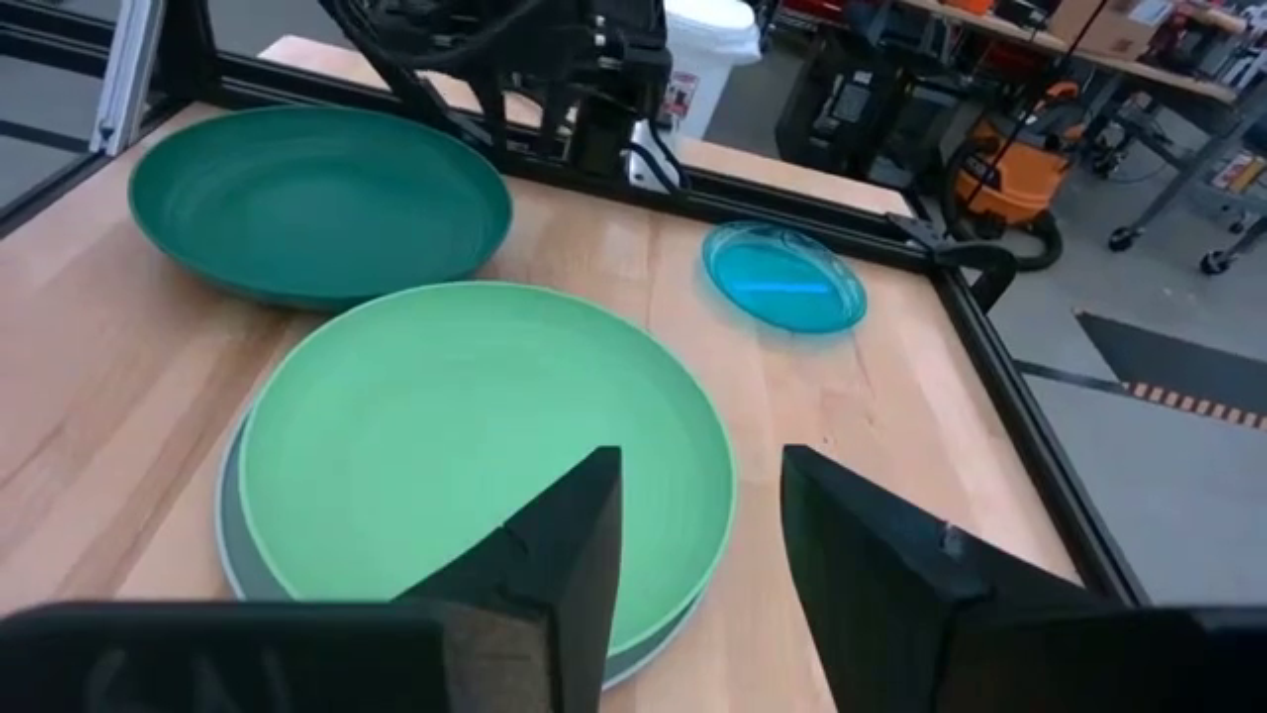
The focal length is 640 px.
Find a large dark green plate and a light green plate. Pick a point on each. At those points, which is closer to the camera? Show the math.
Large dark green plate: at (323, 206), depth ≈ 49.6 cm
Light green plate: at (450, 395), depth ≈ 38.5 cm
Depths: 38.5 < 49.6
Closer: light green plate
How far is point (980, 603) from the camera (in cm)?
5.7
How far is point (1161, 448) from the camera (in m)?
2.249
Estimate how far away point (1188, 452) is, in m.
2.271
